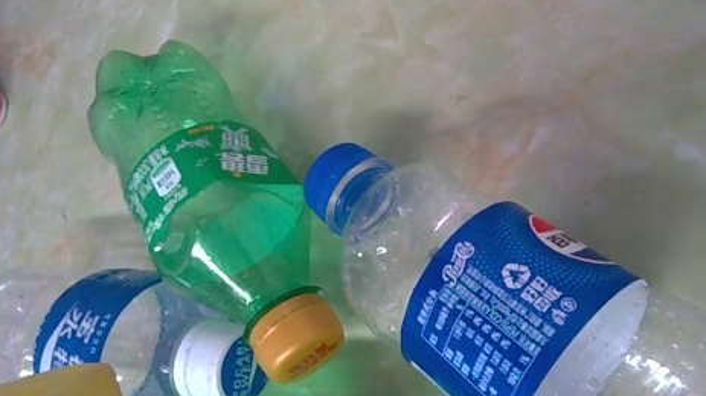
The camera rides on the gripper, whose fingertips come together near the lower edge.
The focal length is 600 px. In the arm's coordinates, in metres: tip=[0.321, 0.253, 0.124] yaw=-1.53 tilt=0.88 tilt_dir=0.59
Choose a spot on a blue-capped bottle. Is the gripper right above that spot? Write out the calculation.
Blue-capped bottle: at (516, 322)
Where the gripper would land: (537, 366)
Error right in the picture ~ -0.005 m
Error up in the picture ~ 0.010 m
Picture right, in the arm's axes = (cos(yaw), sin(yaw)) = (cos(-1.53), sin(-1.53)) = (0.041, -0.999)
Picture up, in the arm's axes = (-sin(yaw), cos(yaw)) = (0.999, 0.041)
Move = error right * picture right + error up * picture up = -0.005 * (0.041, -0.999) + 0.010 * (0.999, 0.041) = (0.010, 0.005) m
Goal = tip + move = (0.321, 0.253) + (0.010, 0.005) = (0.331, 0.258) m
Length of the move = sqrt(0.010**2 + 0.005**2) = 0.011 m
Lined up (within 0.02 m)? 0.011 < 0.02, so yes
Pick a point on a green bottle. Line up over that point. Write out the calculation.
Green bottle: at (211, 201)
Where the gripper would land: (537, 366)
Error right in the picture ~ -0.113 m
Error up in the picture ~ 0.053 m
Picture right, in the arm's axes = (cos(yaw), sin(yaw)) = (cos(-1.53), sin(-1.53)) = (0.041, -0.999)
Picture up, in the arm's axes = (-sin(yaw), cos(yaw)) = (0.999, 0.041)
Move = error right * picture right + error up * picture up = -0.113 * (0.041, -0.999) + 0.053 * (0.999, 0.041) = (0.048, 0.115) m
Goal = tip + move = (0.321, 0.253) + (0.048, 0.115) = (0.369, 0.368) m
Length of the move = sqrt(0.048**2 + 0.115**2) = 0.125 m
Lined up to begin with (within 0.02 m)? 0.125 >= 0.02, so no
